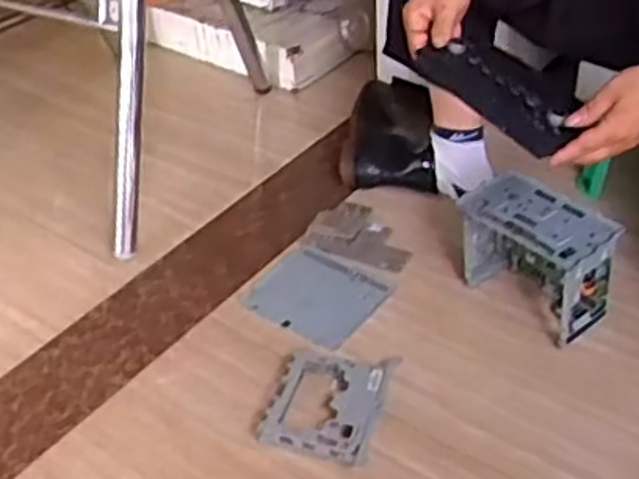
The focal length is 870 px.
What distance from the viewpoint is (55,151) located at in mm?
1496

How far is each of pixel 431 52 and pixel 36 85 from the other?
40.52 inches

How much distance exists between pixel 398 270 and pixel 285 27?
58.2 cm

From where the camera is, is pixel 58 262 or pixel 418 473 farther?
pixel 58 262

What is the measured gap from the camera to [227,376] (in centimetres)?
112.5

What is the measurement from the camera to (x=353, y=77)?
1.53 metres

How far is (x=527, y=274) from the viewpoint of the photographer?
115.1 cm

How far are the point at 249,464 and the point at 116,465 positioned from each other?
15.9 centimetres

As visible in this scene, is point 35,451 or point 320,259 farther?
point 320,259

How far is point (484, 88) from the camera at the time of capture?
35.96 inches

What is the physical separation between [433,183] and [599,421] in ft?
1.38

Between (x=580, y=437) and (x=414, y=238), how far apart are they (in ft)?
1.23

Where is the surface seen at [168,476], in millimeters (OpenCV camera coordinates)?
(-174, 273, 1015)

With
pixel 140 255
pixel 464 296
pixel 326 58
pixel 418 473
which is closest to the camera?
pixel 418 473

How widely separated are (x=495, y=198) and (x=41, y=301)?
0.65 metres

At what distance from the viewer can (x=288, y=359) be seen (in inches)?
42.55

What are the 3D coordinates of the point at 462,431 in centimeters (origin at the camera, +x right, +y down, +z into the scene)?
(17.5, 23.4, 105.9)

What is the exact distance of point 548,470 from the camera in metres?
1.02

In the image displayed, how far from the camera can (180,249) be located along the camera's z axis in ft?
4.25

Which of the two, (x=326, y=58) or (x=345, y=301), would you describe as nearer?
(x=345, y=301)

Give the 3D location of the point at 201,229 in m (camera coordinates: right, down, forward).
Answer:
(-0.177, -0.015, 1.322)

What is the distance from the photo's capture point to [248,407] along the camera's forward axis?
1.07 m

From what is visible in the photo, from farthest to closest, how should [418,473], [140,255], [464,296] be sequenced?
[140,255], [464,296], [418,473]
